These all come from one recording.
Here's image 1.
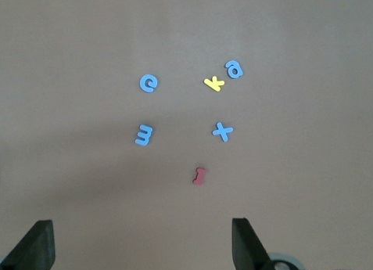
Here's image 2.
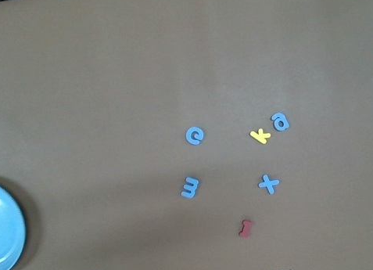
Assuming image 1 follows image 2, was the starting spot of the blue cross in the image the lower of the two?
yes
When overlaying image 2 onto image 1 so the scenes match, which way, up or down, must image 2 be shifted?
up
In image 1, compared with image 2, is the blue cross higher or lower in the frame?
higher
